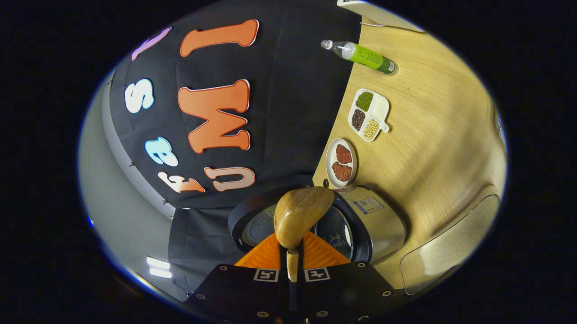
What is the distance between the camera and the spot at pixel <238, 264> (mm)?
70
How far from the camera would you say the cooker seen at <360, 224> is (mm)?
214
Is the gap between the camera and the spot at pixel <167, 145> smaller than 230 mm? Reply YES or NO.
NO
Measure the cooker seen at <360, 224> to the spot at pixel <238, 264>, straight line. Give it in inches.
8.7
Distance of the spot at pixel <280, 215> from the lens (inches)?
3.9
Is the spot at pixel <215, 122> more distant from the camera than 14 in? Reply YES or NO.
YES
